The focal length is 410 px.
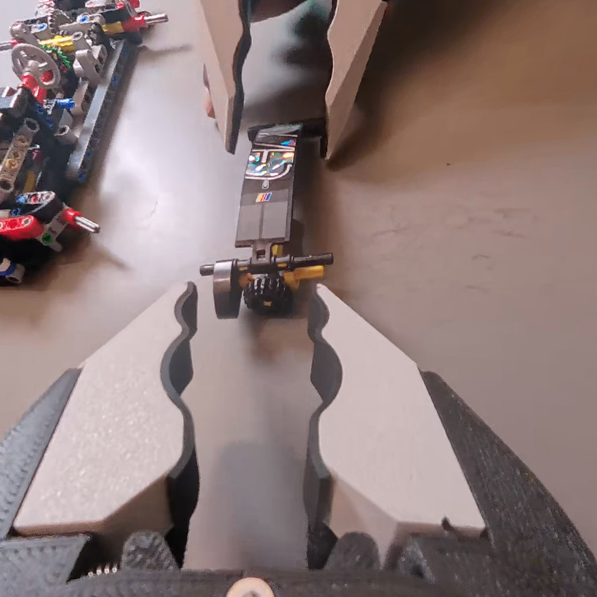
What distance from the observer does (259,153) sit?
0.198 meters

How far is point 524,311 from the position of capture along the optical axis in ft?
0.562

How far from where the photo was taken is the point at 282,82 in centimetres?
25.0

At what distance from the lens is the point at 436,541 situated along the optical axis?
0.202 feet

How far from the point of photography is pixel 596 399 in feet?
0.505

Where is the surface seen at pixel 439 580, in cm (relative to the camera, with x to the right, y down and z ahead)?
(1.9, 3.9, 5.6)

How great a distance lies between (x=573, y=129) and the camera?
0.682 ft

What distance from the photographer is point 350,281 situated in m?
0.186

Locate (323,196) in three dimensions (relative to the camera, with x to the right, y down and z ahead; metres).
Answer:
(0.010, -0.049, 0.209)

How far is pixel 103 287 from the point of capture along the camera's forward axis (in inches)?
7.88

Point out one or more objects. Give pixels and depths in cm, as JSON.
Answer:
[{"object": "half-built car chassis", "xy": [31, 134], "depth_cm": 20.6}]
